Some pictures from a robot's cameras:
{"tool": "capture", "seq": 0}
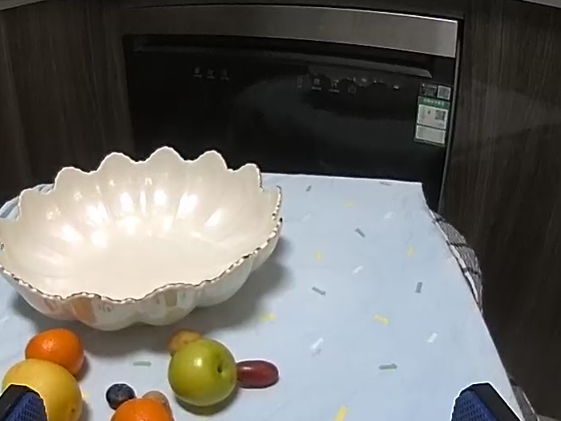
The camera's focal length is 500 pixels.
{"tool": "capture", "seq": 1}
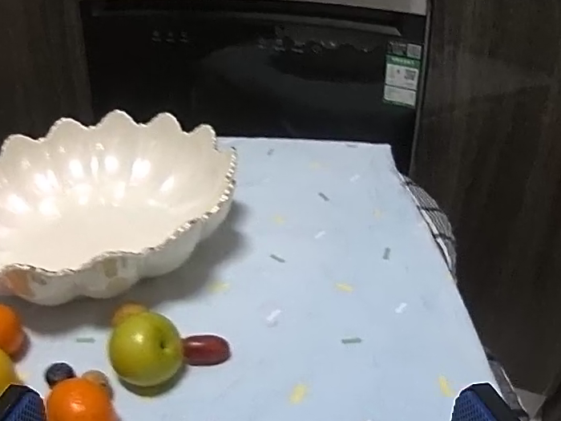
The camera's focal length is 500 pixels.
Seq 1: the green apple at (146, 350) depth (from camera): 28.9 centimetres.
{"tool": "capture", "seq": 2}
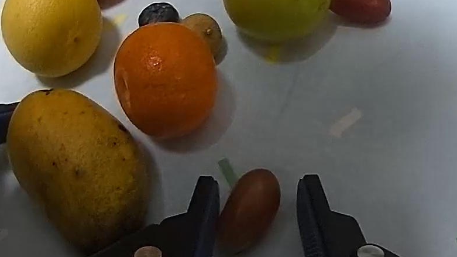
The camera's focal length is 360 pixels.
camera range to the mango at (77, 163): 11.2 centimetres.
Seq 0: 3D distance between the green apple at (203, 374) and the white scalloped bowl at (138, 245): 23.5 centimetres.
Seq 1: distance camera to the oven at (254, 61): 67.2 centimetres.
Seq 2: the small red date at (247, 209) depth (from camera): 11.4 centimetres.
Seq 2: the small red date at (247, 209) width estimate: 1.8 centimetres.
